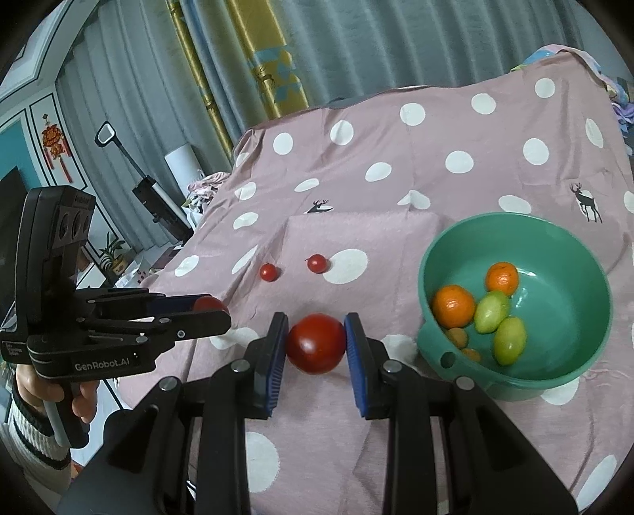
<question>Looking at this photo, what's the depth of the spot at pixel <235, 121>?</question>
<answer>Approximately 969 mm.</answer>
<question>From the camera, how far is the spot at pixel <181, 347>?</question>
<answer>Approximately 288 mm.</answer>
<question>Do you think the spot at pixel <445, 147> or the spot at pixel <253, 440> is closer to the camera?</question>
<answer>The spot at pixel <253, 440>.</answer>
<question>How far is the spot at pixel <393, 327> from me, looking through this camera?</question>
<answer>Approximately 228 mm.</answer>
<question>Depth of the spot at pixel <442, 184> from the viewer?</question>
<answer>Approximately 440 mm.</answer>
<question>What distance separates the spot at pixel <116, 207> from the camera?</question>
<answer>Approximately 1659 mm.</answer>
